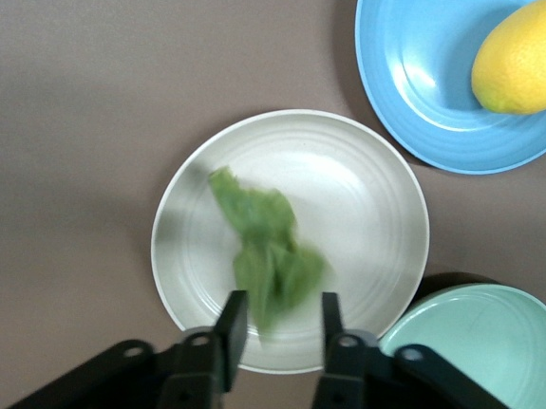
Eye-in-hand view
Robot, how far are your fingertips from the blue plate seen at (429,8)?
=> 9.1 in
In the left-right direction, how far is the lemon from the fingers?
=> 5.9 in to the right
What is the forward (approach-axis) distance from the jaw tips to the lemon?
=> 2.8 in
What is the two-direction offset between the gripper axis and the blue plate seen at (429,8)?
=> 3.8 in to the right and 7.0 in up
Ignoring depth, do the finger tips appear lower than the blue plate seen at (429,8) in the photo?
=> yes
